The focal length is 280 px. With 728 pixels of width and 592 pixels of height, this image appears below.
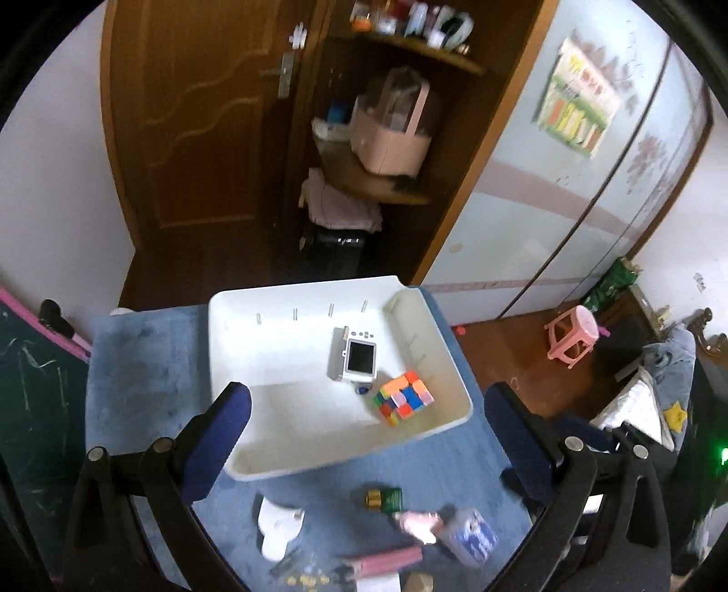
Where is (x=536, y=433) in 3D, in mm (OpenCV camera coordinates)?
(54, 41, 70)

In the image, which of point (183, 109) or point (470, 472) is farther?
point (183, 109)

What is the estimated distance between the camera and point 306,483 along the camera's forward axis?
0.981 ft

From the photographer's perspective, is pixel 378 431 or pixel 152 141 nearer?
pixel 378 431

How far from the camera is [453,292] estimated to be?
43.41 inches

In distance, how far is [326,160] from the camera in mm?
746

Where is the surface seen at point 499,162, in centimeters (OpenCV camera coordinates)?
(35.6, -37.5, 61.1)

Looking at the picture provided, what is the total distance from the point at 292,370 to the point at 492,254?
859 millimetres

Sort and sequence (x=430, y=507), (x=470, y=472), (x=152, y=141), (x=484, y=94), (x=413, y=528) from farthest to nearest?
(x=152, y=141) > (x=484, y=94) > (x=470, y=472) > (x=430, y=507) > (x=413, y=528)

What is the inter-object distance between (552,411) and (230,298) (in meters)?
1.621

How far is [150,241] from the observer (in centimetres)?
111.1

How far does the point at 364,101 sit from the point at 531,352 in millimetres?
1535

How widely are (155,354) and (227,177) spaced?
38.42 inches

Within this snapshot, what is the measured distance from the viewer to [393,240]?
3.222ft

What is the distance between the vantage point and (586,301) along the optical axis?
72.60 inches

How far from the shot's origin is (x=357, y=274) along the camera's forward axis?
1220 millimetres

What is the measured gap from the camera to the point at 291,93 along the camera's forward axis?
812 millimetres

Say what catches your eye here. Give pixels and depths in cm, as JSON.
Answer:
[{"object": "white plastic bin", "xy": [237, 328], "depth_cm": 39.5}, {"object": "multicoloured puzzle cube", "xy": [404, 399], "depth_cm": 34.7}]
